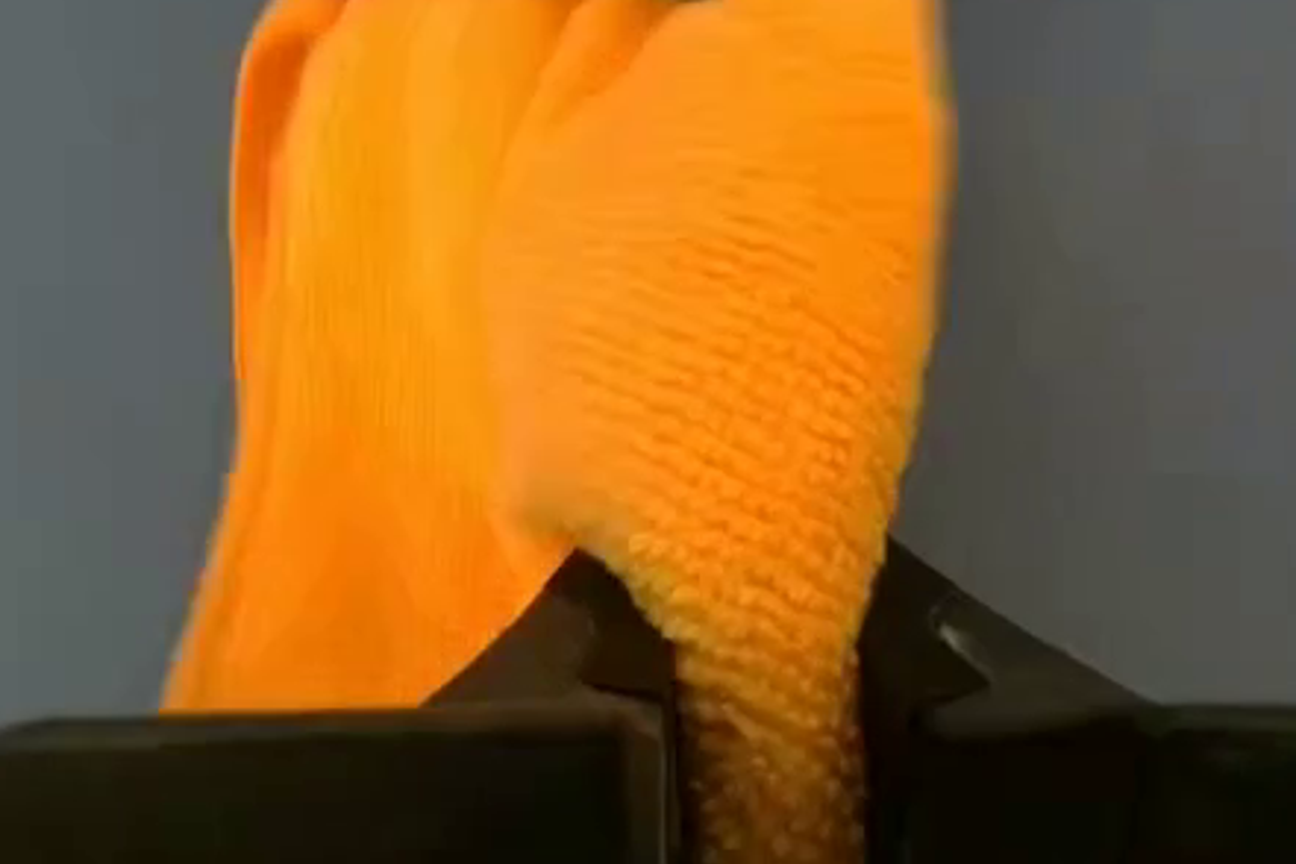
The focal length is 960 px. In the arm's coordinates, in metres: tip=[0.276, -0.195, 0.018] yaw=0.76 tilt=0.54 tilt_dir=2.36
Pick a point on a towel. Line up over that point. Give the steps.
Towel: at (771, 586)
Where the gripper would land: (713, 522)
Gap right in the image ≈ 0.002 m
Gap up in the image ≈ -0.006 m
Image right, in the arm's axes = (cos(yaw), sin(yaw)) = (cos(0.76), sin(0.76)) = (0.725, 0.689)
Image up, in the arm's axes = (-sin(yaw), cos(yaw)) = (-0.689, 0.725)
Move = gap right × image right + gap up × image up = 0.002 × (0.725, 0.689) + (-0.006) × (-0.689, 0.725) = (0.006, -0.003) m
Goal = tip + move = (0.276, -0.195) + (0.006, -0.003) = (0.282, -0.198) m
Length of the move = √(0.006² + (-0.003)²) = 0.007 m
Already lined up (within 0.02 m)? 0.007 < 0.02, so yes
